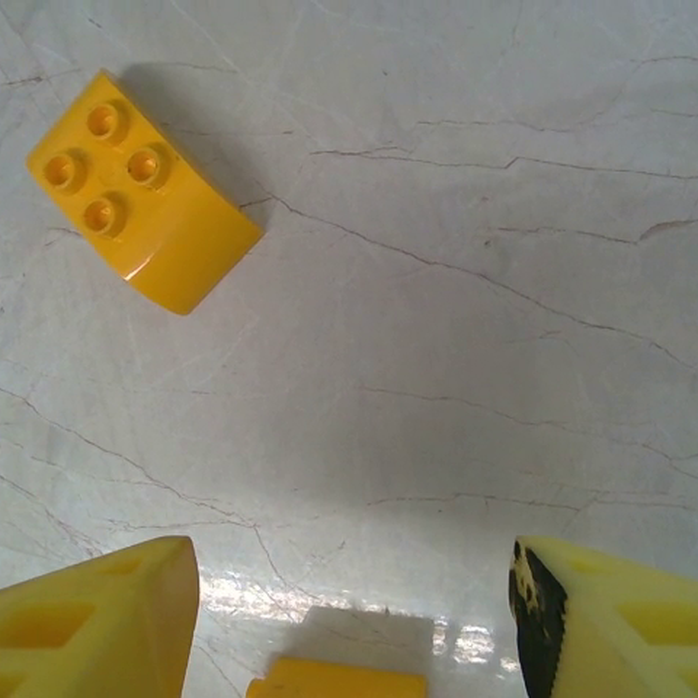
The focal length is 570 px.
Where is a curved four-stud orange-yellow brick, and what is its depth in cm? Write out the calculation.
Pixel: (140, 189)
Edge pixels: (59, 119), (218, 280)
Apparent size = √((218 − 59)² + (280 − 119)²) = 226 px
Physical size ≈ 5.8 cm
Distance from the camera = focal length × physical size ÷ apparent size = 570 × 5.8 ÷ 226 = 14.6 cm
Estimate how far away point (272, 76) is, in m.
0.151
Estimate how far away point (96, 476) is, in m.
0.160
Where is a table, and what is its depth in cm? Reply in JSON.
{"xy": [540, 291], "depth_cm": 13.6}
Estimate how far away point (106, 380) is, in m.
0.160
